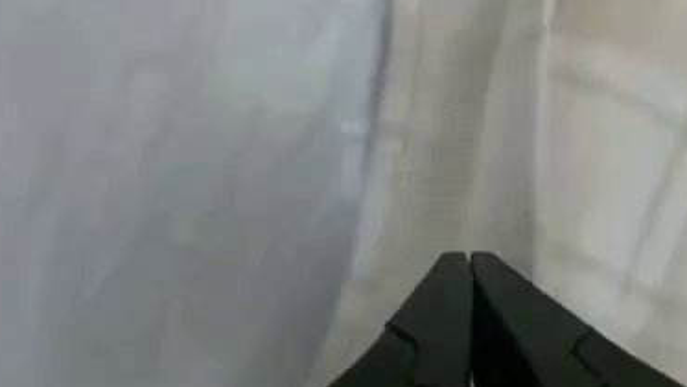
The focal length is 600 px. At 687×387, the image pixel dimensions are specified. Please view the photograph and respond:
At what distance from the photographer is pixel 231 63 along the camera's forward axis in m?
0.132

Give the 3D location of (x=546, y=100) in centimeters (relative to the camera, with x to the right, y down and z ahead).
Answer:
(4.5, -2.0, 12.6)

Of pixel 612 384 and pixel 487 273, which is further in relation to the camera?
pixel 487 273

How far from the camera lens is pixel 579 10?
0.414 ft

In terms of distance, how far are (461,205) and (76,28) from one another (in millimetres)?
89

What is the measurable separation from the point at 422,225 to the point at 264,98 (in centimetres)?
4.4

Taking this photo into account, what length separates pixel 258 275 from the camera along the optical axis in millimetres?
135

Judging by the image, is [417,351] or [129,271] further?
[129,271]

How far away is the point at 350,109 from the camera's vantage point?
135 mm

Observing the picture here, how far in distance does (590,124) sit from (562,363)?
0.253 feet

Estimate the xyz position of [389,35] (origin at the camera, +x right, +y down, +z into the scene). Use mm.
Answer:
(11, -35, 133)

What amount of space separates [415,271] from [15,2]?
0.099 m

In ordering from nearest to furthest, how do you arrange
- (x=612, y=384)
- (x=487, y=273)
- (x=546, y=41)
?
(x=612, y=384) < (x=487, y=273) < (x=546, y=41)

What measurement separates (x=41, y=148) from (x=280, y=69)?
2.01 inches

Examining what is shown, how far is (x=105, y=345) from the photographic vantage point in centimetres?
13.3

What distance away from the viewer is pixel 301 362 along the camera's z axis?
0.136 m

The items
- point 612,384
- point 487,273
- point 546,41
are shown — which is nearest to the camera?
point 612,384

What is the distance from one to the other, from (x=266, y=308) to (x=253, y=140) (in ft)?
0.120

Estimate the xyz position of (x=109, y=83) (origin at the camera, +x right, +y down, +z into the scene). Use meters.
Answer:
(-0.048, -0.023, 0.130)

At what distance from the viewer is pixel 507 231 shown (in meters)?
0.128

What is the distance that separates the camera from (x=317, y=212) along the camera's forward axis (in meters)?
0.135

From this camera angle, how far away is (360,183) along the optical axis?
5.34 inches
